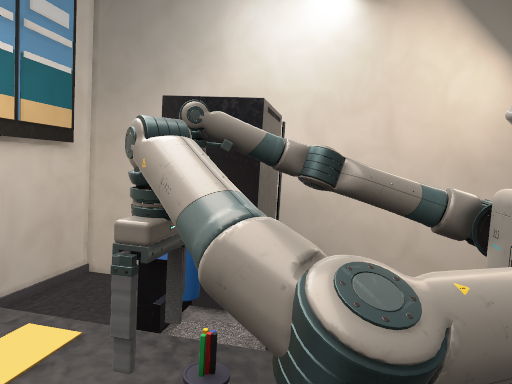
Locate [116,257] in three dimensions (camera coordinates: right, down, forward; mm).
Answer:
(-157, 74, 417)

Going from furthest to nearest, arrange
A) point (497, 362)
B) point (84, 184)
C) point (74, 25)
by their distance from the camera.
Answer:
point (84, 184), point (74, 25), point (497, 362)

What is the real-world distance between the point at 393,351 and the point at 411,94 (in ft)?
11.06

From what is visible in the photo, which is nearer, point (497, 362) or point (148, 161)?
point (497, 362)

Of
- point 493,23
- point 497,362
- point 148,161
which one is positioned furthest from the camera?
point 493,23

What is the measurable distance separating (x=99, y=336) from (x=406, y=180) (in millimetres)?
944

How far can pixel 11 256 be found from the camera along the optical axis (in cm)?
299.6

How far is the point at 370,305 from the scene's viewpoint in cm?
23.0

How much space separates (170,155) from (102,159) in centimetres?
376.4

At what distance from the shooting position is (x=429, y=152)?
10.472ft

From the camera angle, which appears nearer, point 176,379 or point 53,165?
point 176,379

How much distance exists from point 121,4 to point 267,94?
175.2cm

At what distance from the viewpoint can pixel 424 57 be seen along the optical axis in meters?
3.15

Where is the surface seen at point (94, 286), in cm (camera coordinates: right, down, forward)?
(-153.7, 90.0, 351.8)

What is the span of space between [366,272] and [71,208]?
3888 mm

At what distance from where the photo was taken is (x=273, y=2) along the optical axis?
3.38m

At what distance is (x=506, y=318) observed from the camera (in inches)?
10.39

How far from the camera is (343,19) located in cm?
326.5

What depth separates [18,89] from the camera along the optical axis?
2.85 meters

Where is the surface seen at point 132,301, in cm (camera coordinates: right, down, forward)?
(-14.1, 12.5, 42.1)

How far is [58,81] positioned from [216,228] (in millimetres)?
3529

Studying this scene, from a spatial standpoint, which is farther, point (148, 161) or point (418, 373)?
point (148, 161)

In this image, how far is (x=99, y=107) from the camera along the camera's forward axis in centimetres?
380.3
